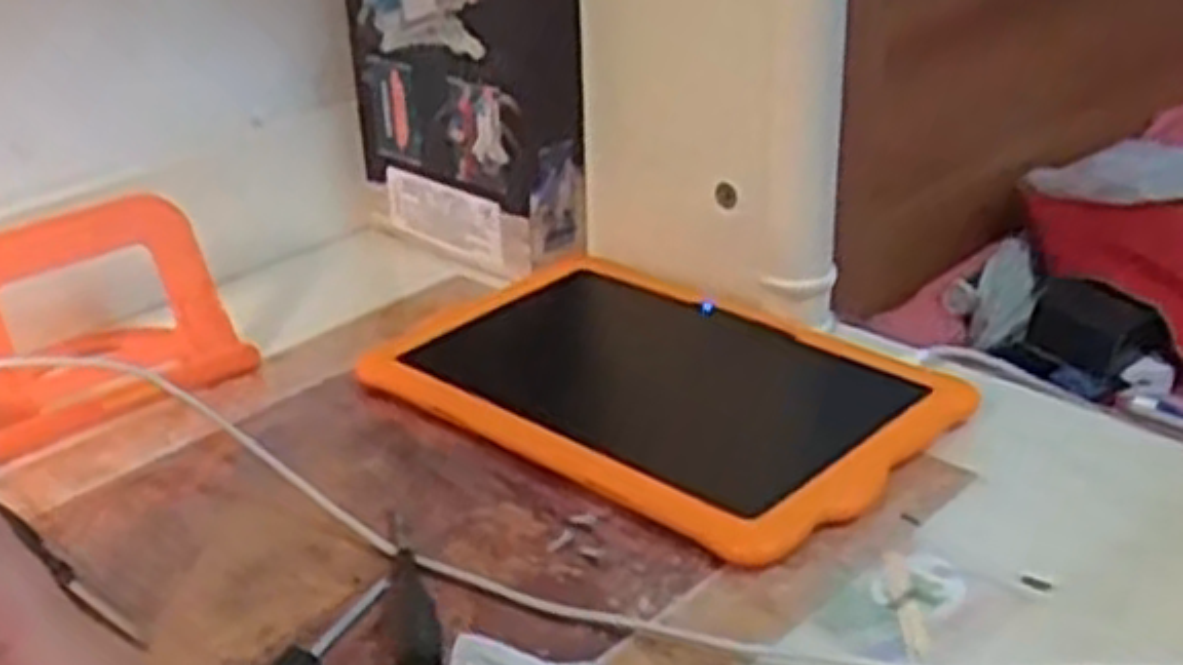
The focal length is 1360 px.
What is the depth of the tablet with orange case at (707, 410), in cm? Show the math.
Edges: (358, 363), (979, 402)
Physical size ≈ 31.2 cm
Size in the image = √((979 - 358)² + (402 - 363)²) = 622 px
Depth = focal length · physical size / size in the image = 1360 · 31.2 / 622 = 68.2 cm
